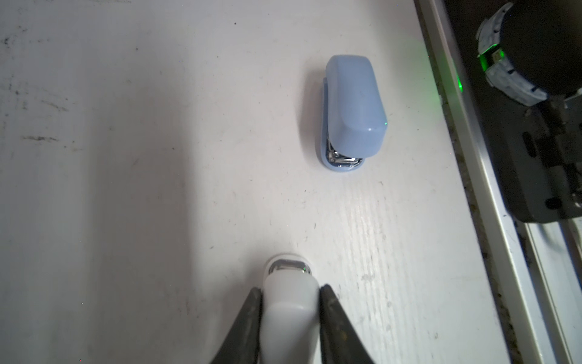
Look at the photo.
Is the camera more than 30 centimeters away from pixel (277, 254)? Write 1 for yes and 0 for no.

0

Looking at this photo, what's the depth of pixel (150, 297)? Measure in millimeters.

112 millimeters

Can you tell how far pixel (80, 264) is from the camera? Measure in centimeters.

11.3 centimeters

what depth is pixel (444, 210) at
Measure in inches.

5.1 inches

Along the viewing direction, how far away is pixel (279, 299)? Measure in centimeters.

8.0 centimeters

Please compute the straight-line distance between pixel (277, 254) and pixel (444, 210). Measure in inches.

4.2 inches

